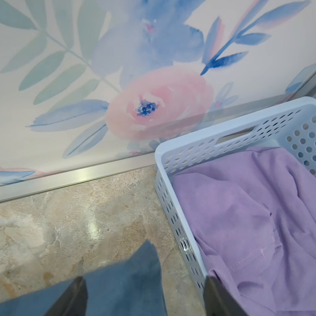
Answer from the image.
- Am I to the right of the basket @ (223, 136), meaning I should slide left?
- no
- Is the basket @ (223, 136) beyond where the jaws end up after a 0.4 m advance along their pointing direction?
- no
